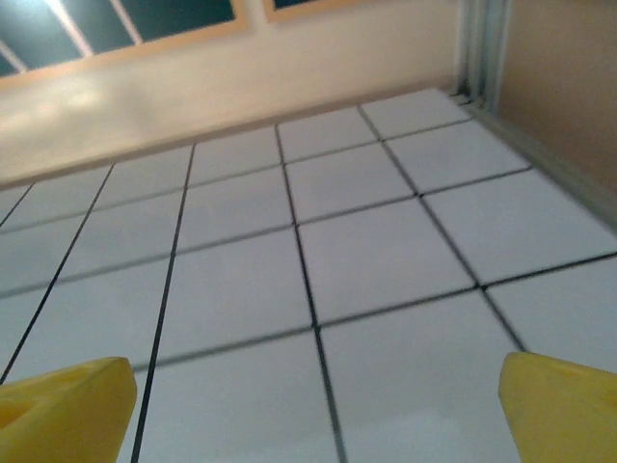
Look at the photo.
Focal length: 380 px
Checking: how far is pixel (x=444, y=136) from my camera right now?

36.3 cm

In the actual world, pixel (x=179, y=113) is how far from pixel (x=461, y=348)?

40.9 cm

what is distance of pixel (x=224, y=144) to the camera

44.0 cm

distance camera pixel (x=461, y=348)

19.8 cm

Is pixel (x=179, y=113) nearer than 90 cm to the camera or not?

yes

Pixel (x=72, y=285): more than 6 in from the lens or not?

yes

